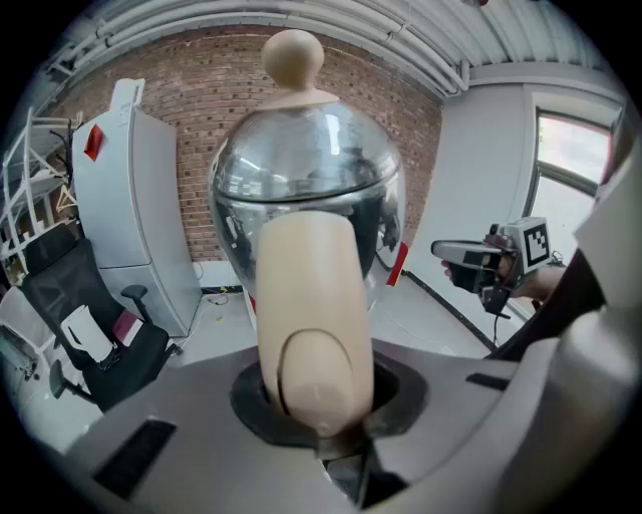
The image puts the spot at pixel (397, 285) at a depth of 1.84 m.
Of the spot at pixel (202, 213) and the spot at pixel (322, 368), the one sitting further away is the spot at pixel (202, 213).
Measured in 3D, the distance from the spot at pixel (252, 321) to the spot at pixel (202, 213) is 0.98 m.
Seen from the camera, the spot at pixel (447, 245) lies at a depth of 0.20 m.
Between the spot at pixel (252, 321) and the spot at pixel (380, 353), the greater distance from the camera belongs to the spot at pixel (252, 321).
In this image, the depth of the spot at pixel (273, 313) is roughly 0.07 m.
